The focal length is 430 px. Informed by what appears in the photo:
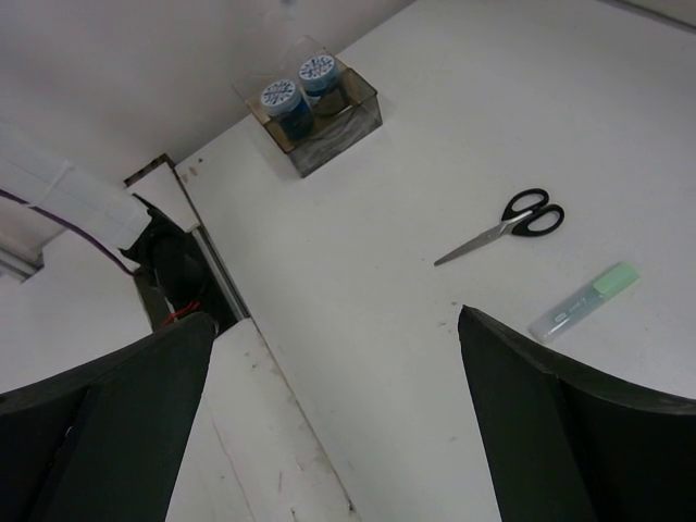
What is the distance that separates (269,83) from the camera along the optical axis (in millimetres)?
802

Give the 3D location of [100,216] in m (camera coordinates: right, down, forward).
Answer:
(-0.272, -0.051, 0.465)

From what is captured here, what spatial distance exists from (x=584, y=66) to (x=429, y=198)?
11.64 inches

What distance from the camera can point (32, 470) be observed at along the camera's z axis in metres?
0.066

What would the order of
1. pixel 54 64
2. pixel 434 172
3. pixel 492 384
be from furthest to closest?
pixel 54 64 → pixel 434 172 → pixel 492 384

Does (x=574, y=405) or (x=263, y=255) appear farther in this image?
(x=263, y=255)

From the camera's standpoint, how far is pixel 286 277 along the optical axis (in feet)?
1.869

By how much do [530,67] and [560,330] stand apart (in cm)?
40.7

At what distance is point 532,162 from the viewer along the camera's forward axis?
54.1 centimetres

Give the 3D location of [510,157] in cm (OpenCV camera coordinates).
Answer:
(20.9, -13.9, 55.6)

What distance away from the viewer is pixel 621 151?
510mm

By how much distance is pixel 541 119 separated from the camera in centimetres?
57.2

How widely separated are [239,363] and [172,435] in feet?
1.393

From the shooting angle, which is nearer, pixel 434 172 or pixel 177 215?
pixel 434 172

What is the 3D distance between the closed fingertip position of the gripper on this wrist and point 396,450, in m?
0.324

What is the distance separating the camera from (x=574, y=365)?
3.62 inches

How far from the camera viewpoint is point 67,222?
45.4 cm

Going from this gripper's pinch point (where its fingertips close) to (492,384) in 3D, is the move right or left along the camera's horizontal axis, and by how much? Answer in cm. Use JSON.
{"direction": "right", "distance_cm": 4.4}

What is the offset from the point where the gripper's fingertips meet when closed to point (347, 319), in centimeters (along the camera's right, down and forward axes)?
(0.2, 4.6, 36.3)

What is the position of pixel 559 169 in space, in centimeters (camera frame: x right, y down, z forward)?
(25.7, -11.6, 52.4)

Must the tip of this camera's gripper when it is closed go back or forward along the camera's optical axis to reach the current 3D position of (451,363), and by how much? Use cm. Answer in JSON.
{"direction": "forward", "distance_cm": 29.9}

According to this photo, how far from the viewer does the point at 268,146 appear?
718 millimetres

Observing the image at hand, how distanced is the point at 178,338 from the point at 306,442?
0.372 metres

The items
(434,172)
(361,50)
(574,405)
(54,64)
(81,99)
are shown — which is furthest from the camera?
(361,50)

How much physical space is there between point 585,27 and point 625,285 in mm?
431

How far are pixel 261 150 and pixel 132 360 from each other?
2.172 ft

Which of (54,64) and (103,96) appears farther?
(103,96)
